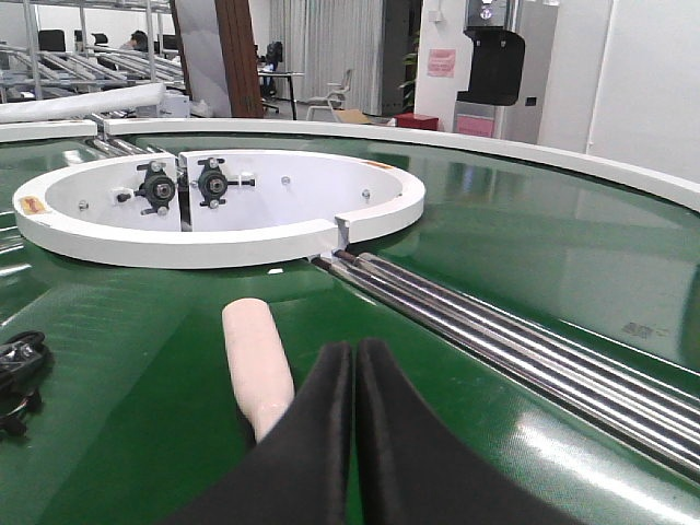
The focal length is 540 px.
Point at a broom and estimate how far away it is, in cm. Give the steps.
Location: (258, 361)
Edge pixels: (230, 375), (286, 361)
Apparent size = sqrt((286 - 230)^2 + (375 - 361)^2) = 58 px
Actual size ≈ 3.8 cm
Distance = focal length * actual size / apparent size = 540 * 3.8 / 58 = 35.4 cm
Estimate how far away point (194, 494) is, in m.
0.323
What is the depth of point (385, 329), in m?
0.528
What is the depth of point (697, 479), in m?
0.352
